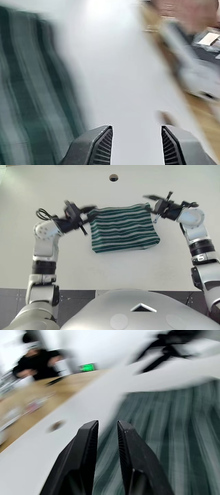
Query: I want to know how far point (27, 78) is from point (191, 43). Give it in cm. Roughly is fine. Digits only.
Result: 47
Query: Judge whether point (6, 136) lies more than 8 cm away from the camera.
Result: yes
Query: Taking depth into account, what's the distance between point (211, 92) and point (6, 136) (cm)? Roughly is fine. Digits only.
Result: 50
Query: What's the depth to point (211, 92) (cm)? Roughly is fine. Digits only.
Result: 51
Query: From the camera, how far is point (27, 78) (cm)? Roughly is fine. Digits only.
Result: 23
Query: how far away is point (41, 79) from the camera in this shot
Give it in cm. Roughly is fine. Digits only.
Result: 24
